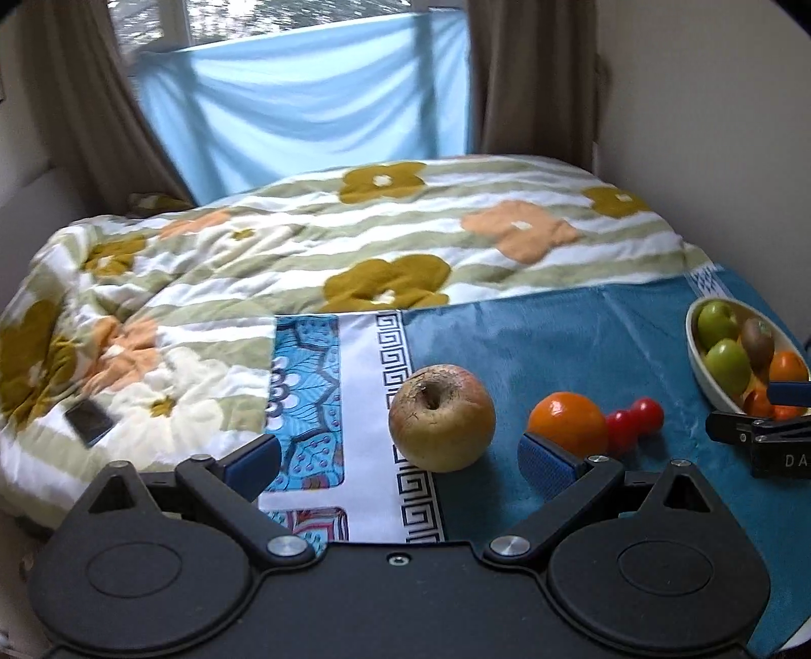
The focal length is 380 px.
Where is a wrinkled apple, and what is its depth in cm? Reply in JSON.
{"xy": [440, 412], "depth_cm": 23.4}
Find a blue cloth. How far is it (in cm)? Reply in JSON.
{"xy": [249, 113], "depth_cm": 119.4}
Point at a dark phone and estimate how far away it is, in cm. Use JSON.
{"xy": [88, 419], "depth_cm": 54.5}
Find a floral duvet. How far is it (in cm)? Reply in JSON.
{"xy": [150, 319], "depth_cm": 75.4}
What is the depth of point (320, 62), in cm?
111.4
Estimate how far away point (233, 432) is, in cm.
51.9
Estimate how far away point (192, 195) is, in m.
1.354
